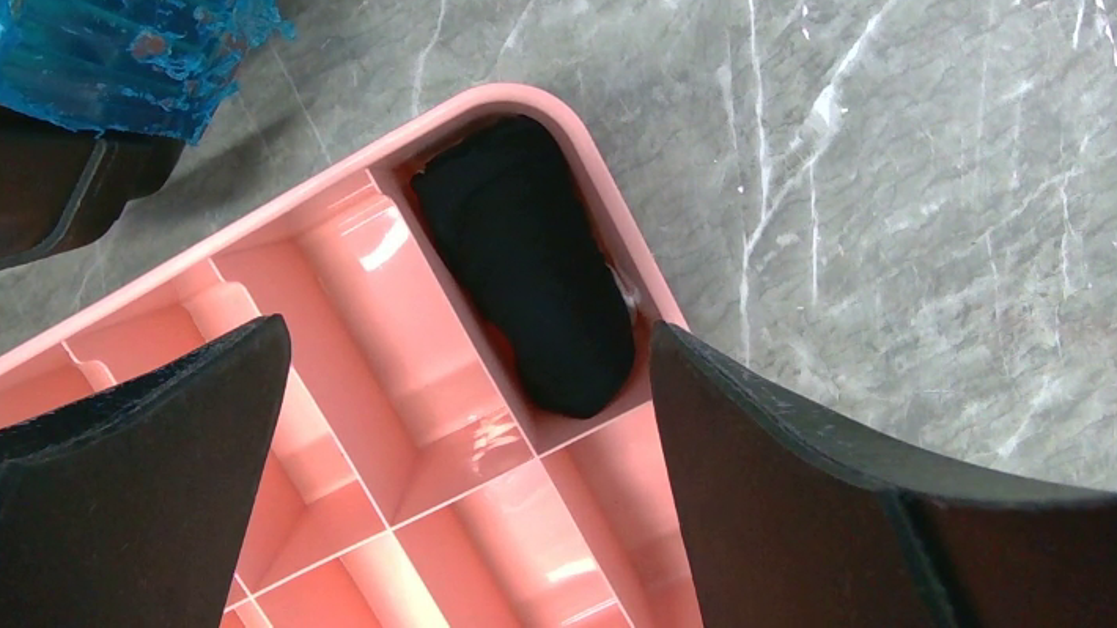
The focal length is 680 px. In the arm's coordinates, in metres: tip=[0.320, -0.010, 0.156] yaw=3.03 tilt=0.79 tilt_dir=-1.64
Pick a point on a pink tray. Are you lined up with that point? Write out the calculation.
Pink tray: pixel (400, 447)
Going straight down, the gripper lands at: (488, 280)
Offset right in the picture ~ -0.039 m
Offset up in the picture ~ -0.077 m
Picture right, in the arm's axes = (cos(yaw), sin(yaw)) = (cos(3.03), sin(3.03)) = (-0.994, 0.111)
Picture up, in the arm's axes = (-sin(yaw), cos(yaw)) = (-0.111, -0.994)
Move = offset right * picture right + offset up * picture up = -0.039 * (-0.994, 0.111) + (-0.077) * (-0.111, -0.994) = (0.047, 0.072) m
Goal = tip + move = (0.320, -0.010) + (0.047, 0.072) = (0.367, 0.062) m
Length of the move = sqrt(0.047**2 + 0.072**2) = 0.086 m
Lined up (within 0.02 m)? 0.086 >= 0.02, so no
